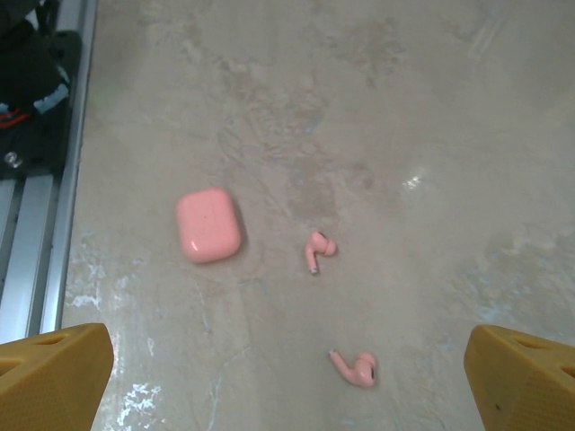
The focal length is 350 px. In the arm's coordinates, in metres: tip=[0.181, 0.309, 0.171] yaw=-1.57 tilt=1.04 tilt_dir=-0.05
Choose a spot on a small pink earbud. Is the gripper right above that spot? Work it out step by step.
Small pink earbud: pixel (360, 376)
Going straight down, the gripper lands at: (272, 404)
Gap right in the picture ≈ 0.056 m
Gap up in the picture ≈ 0.015 m
Picture right, in the arm's axes = (cos(yaw), sin(yaw)) = (cos(-1.57), sin(-1.57)) = (0.001, -1.000)
Picture up, in the arm's axes = (-sin(yaw), cos(yaw)) = (1.000, 0.001)
Move = gap right × picture right + gap up × picture up = 0.056 × (0.001, -1.000) + 0.015 × (1.000, 0.001) = (0.015, -0.056) m
Goal = tip + move = (0.181, 0.309) + (0.015, -0.056) = (0.196, 0.253) m
Length of the move = √(0.015² + (-0.056)²) = 0.058 m
Lined up (within 0.02 m)? 0.058 ≥ 0.02, so no
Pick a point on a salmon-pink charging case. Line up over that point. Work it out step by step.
Salmon-pink charging case: pixel (210, 237)
Going straight down, the gripper lands at: (272, 404)
Gap right in the picture ≈ -0.049 m
Gap up in the picture ≈ 0.108 m
Picture right, in the arm's axes = (cos(yaw), sin(yaw)) = (cos(-1.57), sin(-1.57)) = (0.001, -1.000)
Picture up, in the arm's axes = (-sin(yaw), cos(yaw)) = (1.000, 0.001)
Move = gap right × picture right + gap up × picture up = -0.049 × (0.001, -1.000) + 0.108 × (1.000, 0.001) = (0.108, 0.049) m
Goal = tip + move = (0.181, 0.309) + (0.108, 0.049) = (0.289, 0.358) m
Length of the move = √(0.108² + 0.049²) = 0.119 m
Lined up to begin with (within 0.02 m)? 0.119 ≥ 0.02, so no
